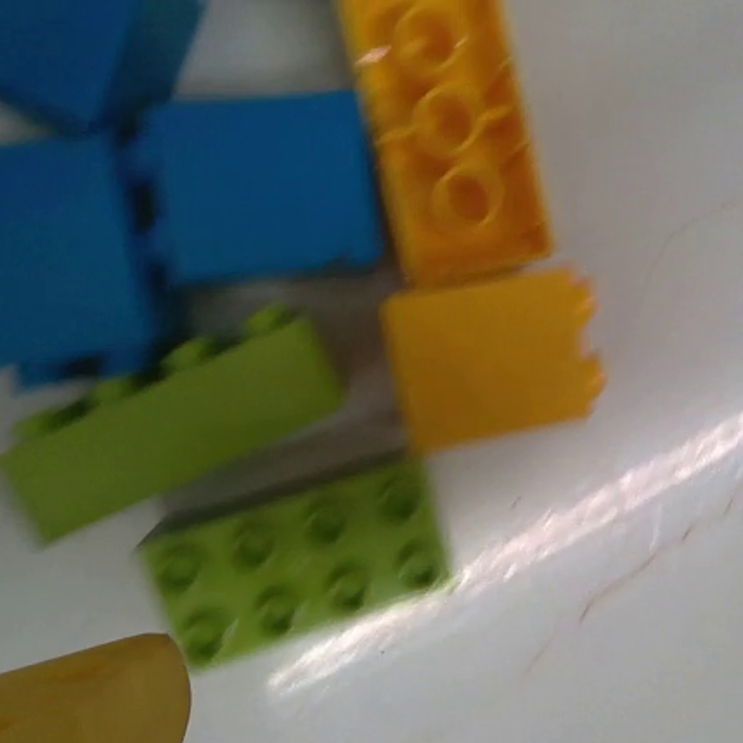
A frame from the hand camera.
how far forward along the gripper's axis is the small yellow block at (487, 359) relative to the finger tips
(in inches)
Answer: 2.3 in
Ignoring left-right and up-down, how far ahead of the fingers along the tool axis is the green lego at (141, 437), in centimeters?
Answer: 4.4 cm
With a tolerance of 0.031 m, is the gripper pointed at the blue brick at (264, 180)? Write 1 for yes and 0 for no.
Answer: 0
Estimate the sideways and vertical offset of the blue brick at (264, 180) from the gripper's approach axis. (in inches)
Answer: 1.6 in left; 2.2 in up
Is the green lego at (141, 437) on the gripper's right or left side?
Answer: left
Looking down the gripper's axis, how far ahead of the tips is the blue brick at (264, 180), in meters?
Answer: 0.062 m
